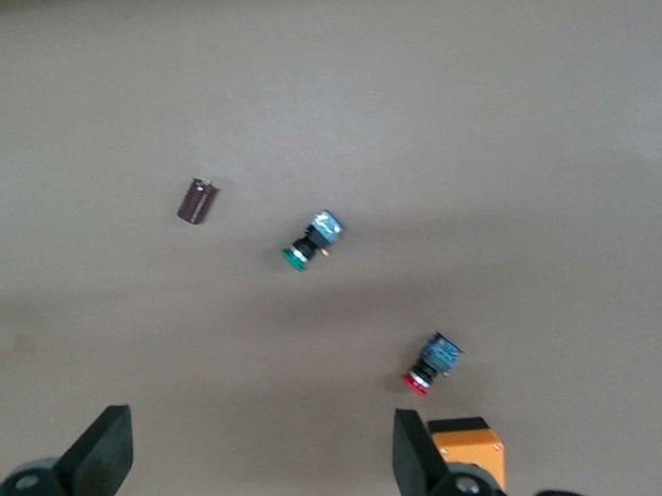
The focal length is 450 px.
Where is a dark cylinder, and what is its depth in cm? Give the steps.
Position in the image: (202, 193)
Endpoints: (187, 222), (207, 181)
Size in pixels = sqrt((207 - 187)^2 + (222 - 181)^2) = 46 px
True size: about 5.5 cm
Distance from the camera = focal length * true size / size in pixels = 450 * 5.5 / 46 = 53.8 cm
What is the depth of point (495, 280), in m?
0.57
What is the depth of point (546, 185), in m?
0.55
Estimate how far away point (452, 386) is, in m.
0.59
